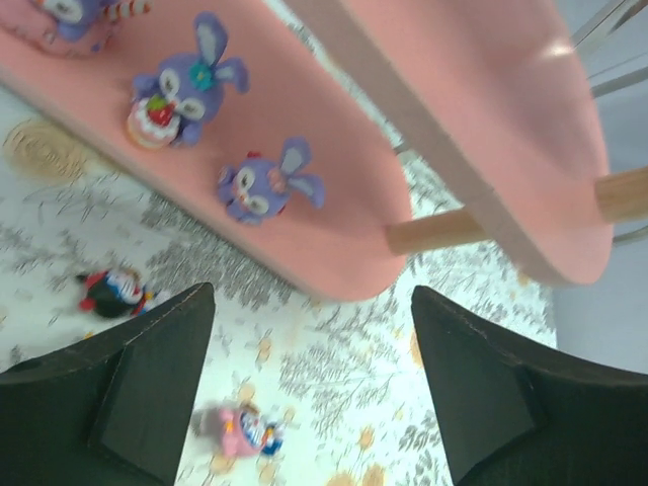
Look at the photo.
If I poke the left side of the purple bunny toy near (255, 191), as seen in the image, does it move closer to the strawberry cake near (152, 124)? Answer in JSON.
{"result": "no"}
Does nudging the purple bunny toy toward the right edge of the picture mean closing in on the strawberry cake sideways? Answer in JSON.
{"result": "no"}
